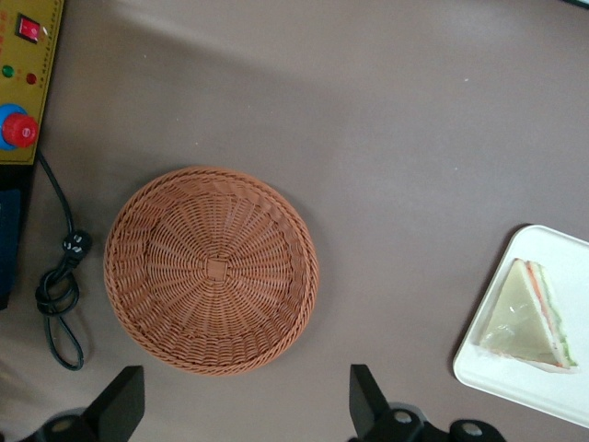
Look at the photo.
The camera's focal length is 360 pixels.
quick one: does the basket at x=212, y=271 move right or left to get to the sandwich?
Right.
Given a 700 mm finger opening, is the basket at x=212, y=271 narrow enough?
Yes.
